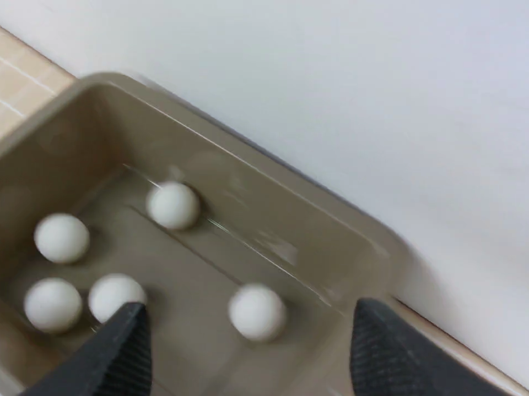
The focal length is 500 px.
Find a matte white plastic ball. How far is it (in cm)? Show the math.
Location: (62, 235)
Edges: (42, 219), (80, 257)
Apparent span = √((80 - 42)² + (257 - 219)²) = 54 px
Physical span ≈ 4.4 cm
Depth = focal length × physical span / apparent span = 500 × 4.4 / 54 = 40.7 cm
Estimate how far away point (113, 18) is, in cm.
38.6
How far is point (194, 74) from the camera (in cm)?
36.5
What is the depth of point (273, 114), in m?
0.33
